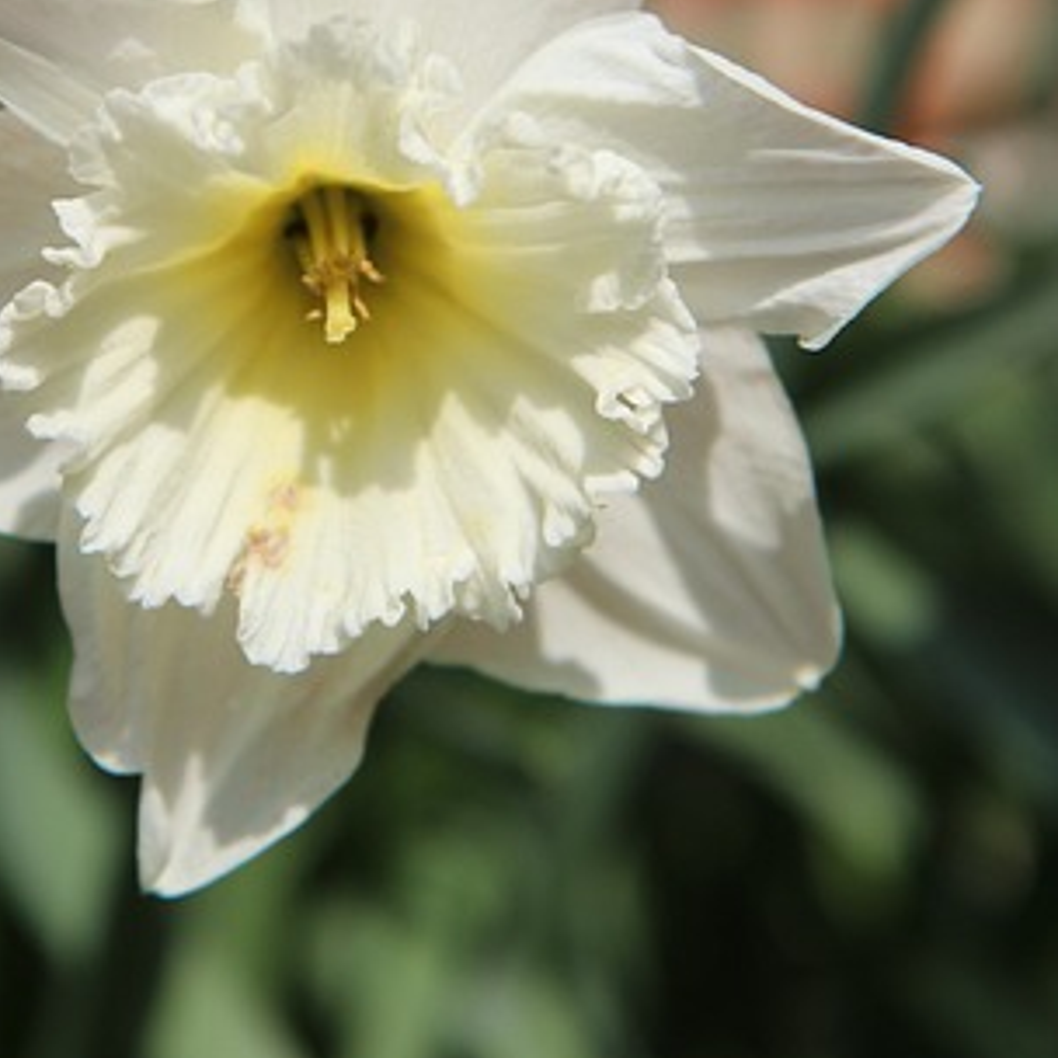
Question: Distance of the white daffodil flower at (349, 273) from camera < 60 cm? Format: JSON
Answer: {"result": true}

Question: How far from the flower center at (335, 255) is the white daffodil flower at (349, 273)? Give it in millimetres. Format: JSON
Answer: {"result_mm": 2}

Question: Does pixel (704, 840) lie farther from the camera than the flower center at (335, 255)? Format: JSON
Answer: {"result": true}

